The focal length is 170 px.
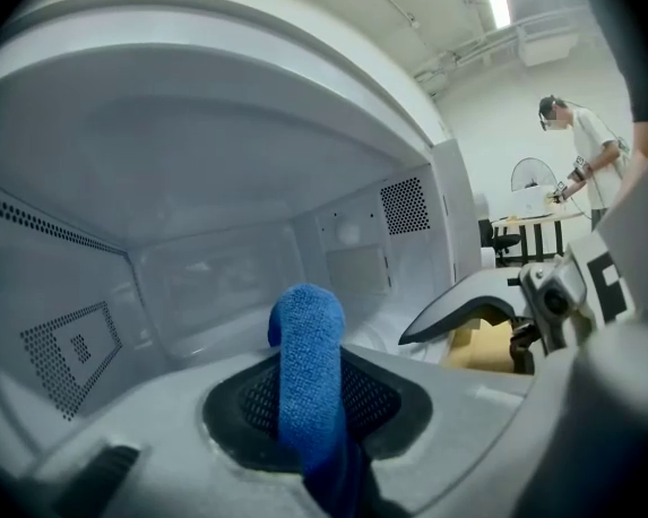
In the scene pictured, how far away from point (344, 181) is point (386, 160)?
0.219ft

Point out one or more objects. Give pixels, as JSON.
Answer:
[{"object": "person", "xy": [587, 146]}]

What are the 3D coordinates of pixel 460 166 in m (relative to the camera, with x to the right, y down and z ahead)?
(0.157, -0.105, 0.153)

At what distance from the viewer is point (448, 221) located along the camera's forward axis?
0.578 ft

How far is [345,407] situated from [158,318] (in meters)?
0.277

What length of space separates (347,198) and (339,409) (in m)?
0.228

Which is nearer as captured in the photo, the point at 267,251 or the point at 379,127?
the point at 379,127

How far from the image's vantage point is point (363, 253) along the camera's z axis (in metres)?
0.233

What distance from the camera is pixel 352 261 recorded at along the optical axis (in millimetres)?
250

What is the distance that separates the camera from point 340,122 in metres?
0.071

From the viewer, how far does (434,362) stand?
12.5cm

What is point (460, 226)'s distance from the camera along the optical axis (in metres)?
0.169

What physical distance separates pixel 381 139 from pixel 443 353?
0.633 feet

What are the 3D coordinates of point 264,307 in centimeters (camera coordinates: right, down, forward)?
(-11.3, 9.2, 30.5)

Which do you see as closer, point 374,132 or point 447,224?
point 374,132

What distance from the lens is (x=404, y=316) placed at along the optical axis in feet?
0.669

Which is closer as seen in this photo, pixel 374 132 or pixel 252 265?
pixel 374 132

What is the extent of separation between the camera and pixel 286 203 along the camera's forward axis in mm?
257
